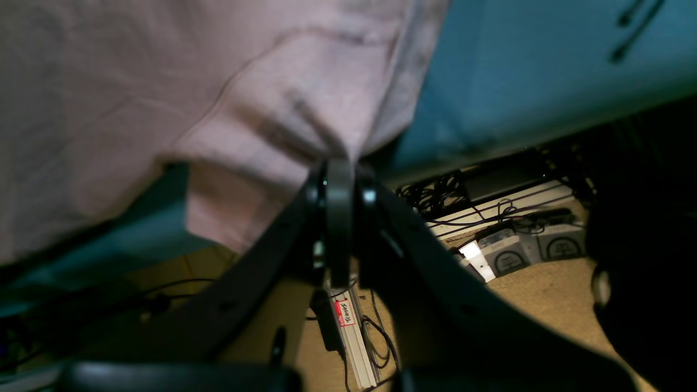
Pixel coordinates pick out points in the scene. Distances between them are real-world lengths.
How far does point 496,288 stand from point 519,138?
789 millimetres

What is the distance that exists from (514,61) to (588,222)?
0.772 metres

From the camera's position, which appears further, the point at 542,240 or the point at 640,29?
the point at 542,240

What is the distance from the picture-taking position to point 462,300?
5.8cm

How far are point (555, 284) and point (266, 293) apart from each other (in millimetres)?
932

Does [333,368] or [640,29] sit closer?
[640,29]

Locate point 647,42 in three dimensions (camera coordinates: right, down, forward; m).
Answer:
(0.130, -0.067, 0.127)

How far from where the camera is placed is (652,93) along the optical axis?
0.431 ft

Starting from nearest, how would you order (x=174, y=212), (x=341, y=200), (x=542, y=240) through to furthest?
(x=341, y=200) < (x=174, y=212) < (x=542, y=240)

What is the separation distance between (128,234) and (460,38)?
260mm

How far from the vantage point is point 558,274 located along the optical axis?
0.777 metres

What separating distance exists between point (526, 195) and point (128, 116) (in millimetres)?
806

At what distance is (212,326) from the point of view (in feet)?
0.172

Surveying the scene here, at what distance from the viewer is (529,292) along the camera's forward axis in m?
0.796

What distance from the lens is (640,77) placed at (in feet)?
0.424

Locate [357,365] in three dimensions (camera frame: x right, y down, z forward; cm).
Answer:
(2.4, 50.7, 89.2)

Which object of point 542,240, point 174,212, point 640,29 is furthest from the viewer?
point 542,240

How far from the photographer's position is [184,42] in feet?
0.610

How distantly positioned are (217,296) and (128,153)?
206 millimetres

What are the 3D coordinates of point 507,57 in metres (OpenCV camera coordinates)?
(0.076, -0.067, 0.144)

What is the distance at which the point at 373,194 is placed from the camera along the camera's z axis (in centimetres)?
9.4

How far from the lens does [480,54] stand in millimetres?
147

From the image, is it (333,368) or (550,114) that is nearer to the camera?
(550,114)
